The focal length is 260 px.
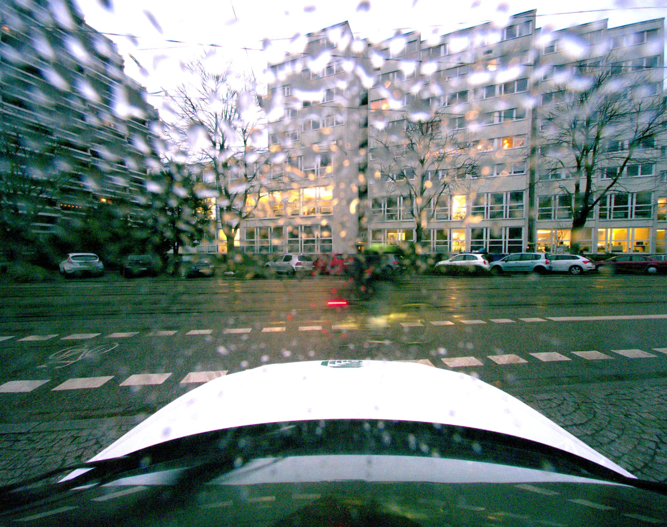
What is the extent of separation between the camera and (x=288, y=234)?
26866 mm

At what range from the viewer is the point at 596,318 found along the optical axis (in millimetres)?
5637

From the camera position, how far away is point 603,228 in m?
28.3

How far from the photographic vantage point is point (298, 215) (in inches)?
1049

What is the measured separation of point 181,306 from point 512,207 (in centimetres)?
3552

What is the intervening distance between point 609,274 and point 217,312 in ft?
77.8

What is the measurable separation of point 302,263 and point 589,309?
13178mm

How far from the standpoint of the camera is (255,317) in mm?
6064

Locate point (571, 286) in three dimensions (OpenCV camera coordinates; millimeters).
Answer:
(10133, 976, 10766)

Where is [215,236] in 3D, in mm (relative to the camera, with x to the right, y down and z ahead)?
(-13819, -3152, 30399)

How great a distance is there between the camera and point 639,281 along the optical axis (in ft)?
41.3

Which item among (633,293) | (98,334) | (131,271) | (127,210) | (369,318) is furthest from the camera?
(127,210)

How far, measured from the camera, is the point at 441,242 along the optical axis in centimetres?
2945

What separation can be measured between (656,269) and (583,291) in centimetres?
1707

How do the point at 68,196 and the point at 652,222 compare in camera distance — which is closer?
the point at 68,196

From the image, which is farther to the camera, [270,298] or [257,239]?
[257,239]

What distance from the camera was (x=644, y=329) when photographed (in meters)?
4.86

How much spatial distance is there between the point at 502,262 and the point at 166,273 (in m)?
24.4

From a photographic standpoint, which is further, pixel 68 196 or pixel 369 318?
pixel 68 196

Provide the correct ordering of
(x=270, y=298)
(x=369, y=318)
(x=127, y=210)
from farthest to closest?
(x=127, y=210) → (x=270, y=298) → (x=369, y=318)

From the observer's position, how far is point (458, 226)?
28.7 metres

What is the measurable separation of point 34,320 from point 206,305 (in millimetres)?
3383

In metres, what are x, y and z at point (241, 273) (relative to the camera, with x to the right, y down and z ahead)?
(-5.59, 0.57, 15.74)
